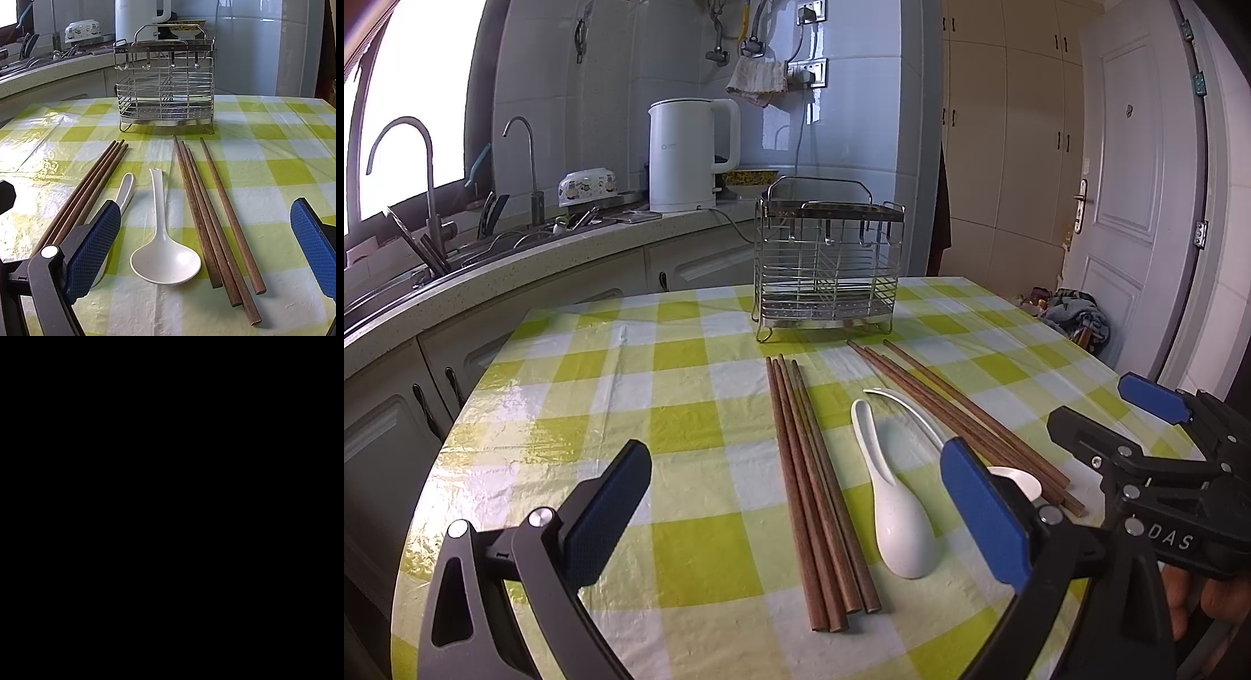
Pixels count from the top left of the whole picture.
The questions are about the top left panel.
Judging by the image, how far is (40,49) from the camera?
3.133ft

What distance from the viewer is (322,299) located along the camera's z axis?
5.68 inches

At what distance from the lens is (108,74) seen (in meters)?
0.691

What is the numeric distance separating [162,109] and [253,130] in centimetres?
15.8

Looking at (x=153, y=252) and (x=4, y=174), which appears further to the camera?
(x=4, y=174)

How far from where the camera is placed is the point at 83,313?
161 millimetres

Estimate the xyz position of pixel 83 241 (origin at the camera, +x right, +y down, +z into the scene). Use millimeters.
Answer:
(-34, 29, 87)

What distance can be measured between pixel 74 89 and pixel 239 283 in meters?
0.673

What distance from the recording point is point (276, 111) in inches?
17.54

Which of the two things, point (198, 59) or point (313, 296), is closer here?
point (313, 296)

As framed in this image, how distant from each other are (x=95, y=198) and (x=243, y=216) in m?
0.167

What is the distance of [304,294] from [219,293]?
0.234 feet

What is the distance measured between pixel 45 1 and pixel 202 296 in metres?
1.274

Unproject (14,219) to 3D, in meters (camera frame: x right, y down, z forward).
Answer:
(-0.192, 0.069, 0.244)

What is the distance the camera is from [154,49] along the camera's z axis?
30.1cm

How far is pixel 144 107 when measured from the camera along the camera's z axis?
0.391 metres

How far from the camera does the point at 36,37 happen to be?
32.25 inches

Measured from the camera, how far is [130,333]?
14.8cm

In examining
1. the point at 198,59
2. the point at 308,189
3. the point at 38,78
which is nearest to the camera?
the point at 308,189

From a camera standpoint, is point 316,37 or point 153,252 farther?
point 316,37

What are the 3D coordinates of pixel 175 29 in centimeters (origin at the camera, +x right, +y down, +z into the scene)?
(1.1, -50.2, 76.4)

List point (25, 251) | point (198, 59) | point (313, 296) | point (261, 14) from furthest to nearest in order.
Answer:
point (261, 14), point (198, 59), point (25, 251), point (313, 296)

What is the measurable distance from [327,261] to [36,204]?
30.2cm
